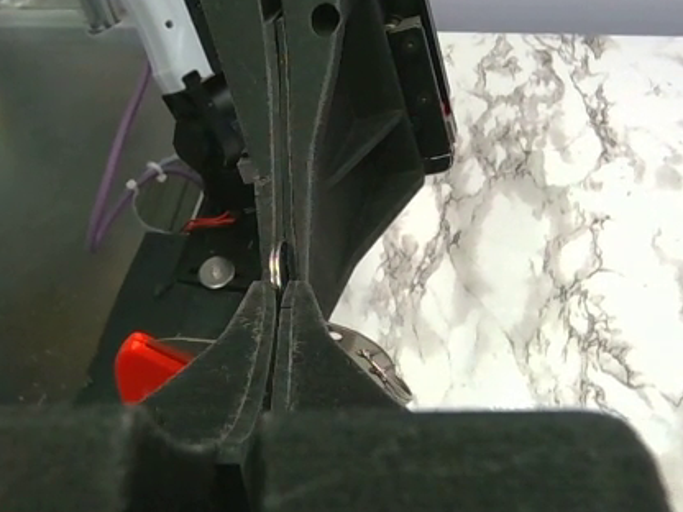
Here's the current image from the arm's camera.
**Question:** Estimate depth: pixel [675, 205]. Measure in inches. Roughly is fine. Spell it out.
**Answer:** Twenty-one inches.

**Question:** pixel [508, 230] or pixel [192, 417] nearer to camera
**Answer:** Pixel [192, 417].

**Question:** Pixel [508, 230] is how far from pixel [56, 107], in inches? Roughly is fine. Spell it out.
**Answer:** Nineteen inches.

